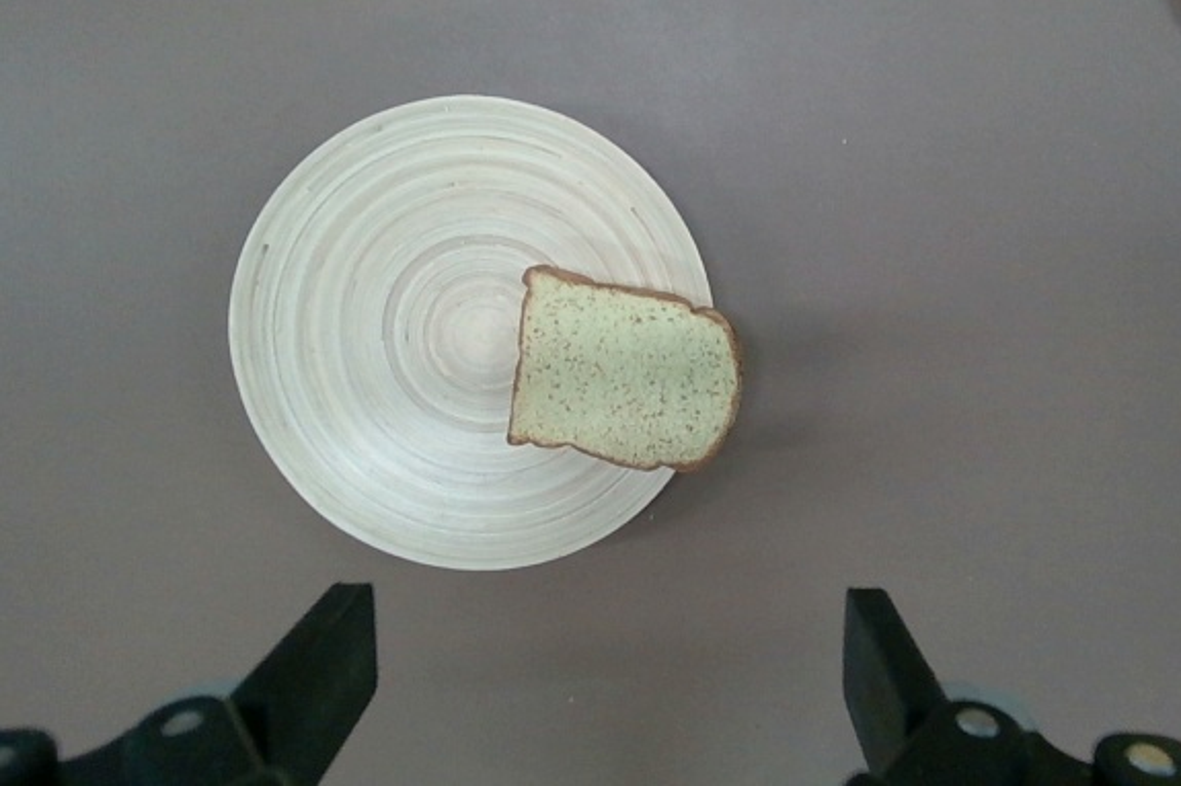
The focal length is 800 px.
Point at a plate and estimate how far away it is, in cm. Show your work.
Pixel: (385, 257)
Opposite edges: (410, 559), (515, 101)
Size in the image = sqrt((515 - 410)^2 + (559 - 101)^2) = 470 px
True size ≈ 30.2 cm
Distance = focal length * true size / size in the image = 800 * 30.2 / 470 = 51.4 cm
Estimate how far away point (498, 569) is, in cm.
55.5
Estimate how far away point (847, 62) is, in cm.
50.3
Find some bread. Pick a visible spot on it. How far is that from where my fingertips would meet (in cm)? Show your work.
Where the fingertips would meet: at (613, 603), depth ≈ 16.4 cm
Bread: at (627, 374), depth ≈ 48.7 cm
Ahead = object depth - fingertip depth = 48.7 - 16.4 = 32.3 cm
Right of the fingertips ≈ -1.2 cm
Down from the fingertips ≈ -1.8 cm
Distance = sqrt(ahead^2 + right^2 + down^2) = sqrt(32.3^2 + (-1.2)^2 + (-1.8)^2) = 32.4 cm
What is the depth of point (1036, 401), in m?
0.54
